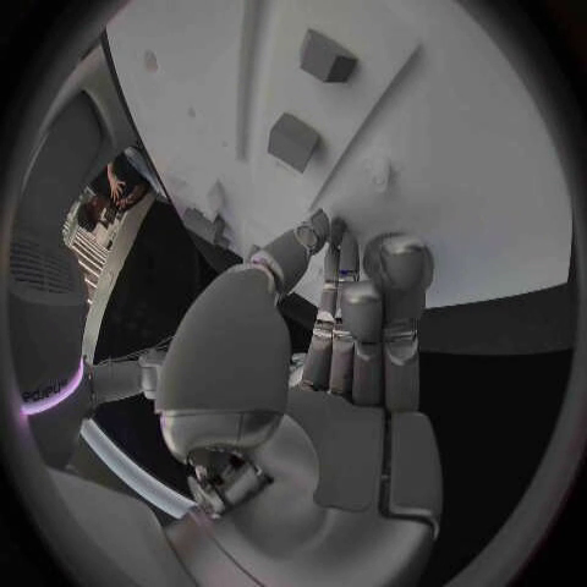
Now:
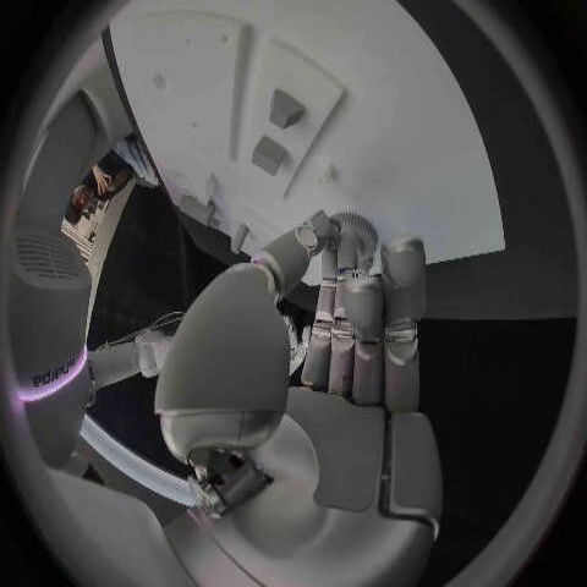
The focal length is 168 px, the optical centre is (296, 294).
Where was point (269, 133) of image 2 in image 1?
[295, 109]
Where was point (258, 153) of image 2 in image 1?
[278, 134]
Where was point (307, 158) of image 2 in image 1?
[350, 151]
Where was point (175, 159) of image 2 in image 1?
[175, 163]
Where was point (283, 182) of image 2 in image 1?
[312, 187]
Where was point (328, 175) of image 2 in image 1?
[382, 178]
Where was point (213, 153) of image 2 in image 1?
[217, 151]
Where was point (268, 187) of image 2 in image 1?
[290, 196]
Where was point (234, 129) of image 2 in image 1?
[243, 110]
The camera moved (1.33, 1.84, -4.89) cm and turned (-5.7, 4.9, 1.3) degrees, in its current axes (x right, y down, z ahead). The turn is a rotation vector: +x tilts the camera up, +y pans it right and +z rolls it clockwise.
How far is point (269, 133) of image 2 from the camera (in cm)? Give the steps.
Match in image 1: (295, 109)
Lens distortion: too large to triangulate
Depth by eye ≈ 10.6 cm
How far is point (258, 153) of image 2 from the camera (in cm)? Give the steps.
Match in image 1: (278, 134)
Lens distortion: too large to triangulate
Depth by eye ≈ 10.6 cm
